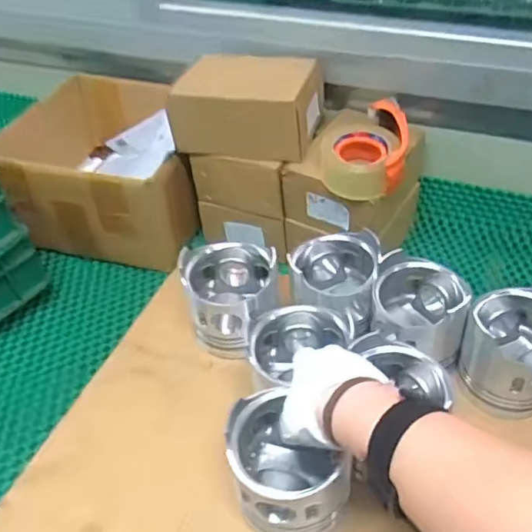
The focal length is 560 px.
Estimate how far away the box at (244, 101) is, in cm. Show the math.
Opposite edges: (166, 107), (322, 107)
Real size ≈ 23.8 cm
Size in the image = 322 − 166 = 156 px
Depth = focal length × real size ÷ size in the image = 560 × 23.8 ÷ 156 = 85.4 cm
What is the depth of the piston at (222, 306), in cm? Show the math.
Opposite edges: (228, 241), (228, 357)
Real size ≈ 13.3 cm
Size in the image = 357 − 241 = 116 px
Depth = focal length × real size ÷ size in the image = 560 × 13.3 ÷ 116 = 64.2 cm
